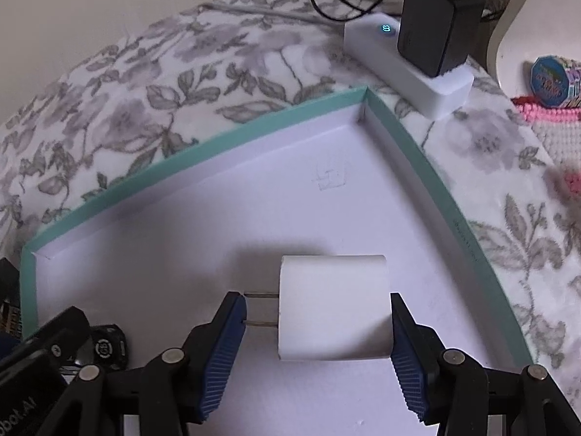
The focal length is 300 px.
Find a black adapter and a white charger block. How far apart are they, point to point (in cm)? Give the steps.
Black adapter: at (438, 28), depth: about 14.4 cm
White charger block: at (335, 301), depth: about 10.2 cm
Offset across the image: about 16.1 cm
Depth offset = 14.4 - 10.2 = 4.2 cm
Total distance = sqrt(offset across the image^2 + depth offset^2) = sqrt(16.1^2 + 4.2^2) = 16.6 cm
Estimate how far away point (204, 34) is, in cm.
27.1
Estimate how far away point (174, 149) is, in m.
0.206
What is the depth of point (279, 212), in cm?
17.6
